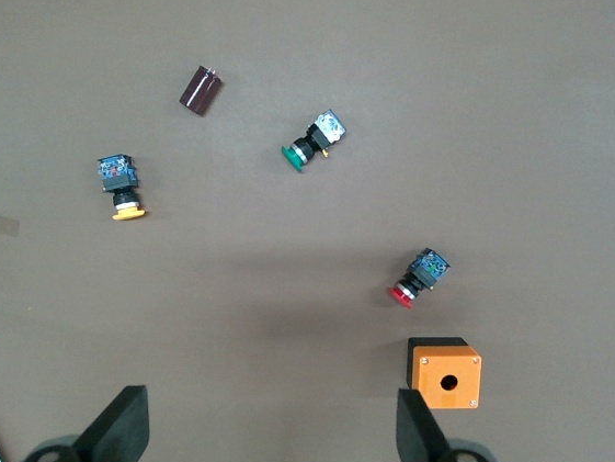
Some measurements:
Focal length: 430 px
Q: Give me the range from the camera to the surface at <322, 248>.
Options: 277.2 cm | 56.3 cm | 163.0 cm | 95.8 cm
A: 56.3 cm
Q: Give me the range from the camera to the surface at <353, 79>.
Options: 36.3 cm | 53.2 cm
A: 53.2 cm
Q: Give me the range from the camera to the surface at <227, 113>.
Options: 53.9 cm | 90.4 cm
A: 53.9 cm
Q: Give me the range from the camera to the surface at <606, 214>.
Options: 55.6 cm | 30.4 cm
A: 55.6 cm
Q: Give me the range from the camera to the surface at <526, 224>.
Options: 55.8 cm | 38.0 cm
A: 55.8 cm
Q: Give me the range from the camera to the surface at <553, 126>.
Options: 54.0 cm | 33.1 cm
A: 54.0 cm
Q: I'd like the distance from the camera to the surface at <519, 289>.
Options: 57.1 cm | 113.6 cm
A: 57.1 cm
